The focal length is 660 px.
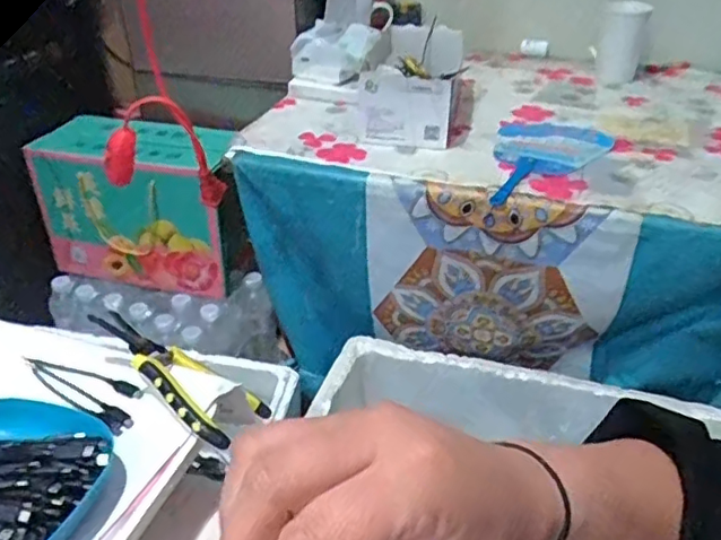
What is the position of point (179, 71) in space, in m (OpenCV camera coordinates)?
(-0.284, -0.311, 1.033)

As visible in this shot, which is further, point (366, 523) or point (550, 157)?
point (550, 157)

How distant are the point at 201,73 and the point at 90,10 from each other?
0.733 feet

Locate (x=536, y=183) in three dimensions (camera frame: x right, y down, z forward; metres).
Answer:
(0.206, -0.101, 0.773)

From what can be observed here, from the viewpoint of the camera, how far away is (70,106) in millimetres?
1100

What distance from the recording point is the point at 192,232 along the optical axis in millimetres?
1019

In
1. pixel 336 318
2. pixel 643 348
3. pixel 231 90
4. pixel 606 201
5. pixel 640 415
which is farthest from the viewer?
pixel 231 90

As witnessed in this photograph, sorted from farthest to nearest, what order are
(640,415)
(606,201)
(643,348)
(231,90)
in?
(231,90) → (643,348) → (606,201) → (640,415)

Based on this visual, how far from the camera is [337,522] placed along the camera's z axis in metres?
0.19

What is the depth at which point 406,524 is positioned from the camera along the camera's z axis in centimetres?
19.8

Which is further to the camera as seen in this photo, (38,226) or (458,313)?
(38,226)

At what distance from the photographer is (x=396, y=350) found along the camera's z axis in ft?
2.93

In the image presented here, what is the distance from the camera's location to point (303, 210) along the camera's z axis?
0.83 meters

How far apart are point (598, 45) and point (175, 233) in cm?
72.8

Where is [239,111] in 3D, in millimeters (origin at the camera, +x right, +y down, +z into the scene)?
(-193, -252, 1049)

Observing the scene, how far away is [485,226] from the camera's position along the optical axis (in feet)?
2.56

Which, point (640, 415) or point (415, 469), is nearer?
point (415, 469)

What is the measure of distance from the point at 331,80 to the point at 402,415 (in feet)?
2.68

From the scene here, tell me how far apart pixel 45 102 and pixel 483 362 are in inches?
31.89

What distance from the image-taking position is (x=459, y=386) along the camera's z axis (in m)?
0.88

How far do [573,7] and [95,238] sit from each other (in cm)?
84.9

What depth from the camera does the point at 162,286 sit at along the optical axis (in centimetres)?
109.0

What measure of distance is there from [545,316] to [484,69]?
1.457 ft
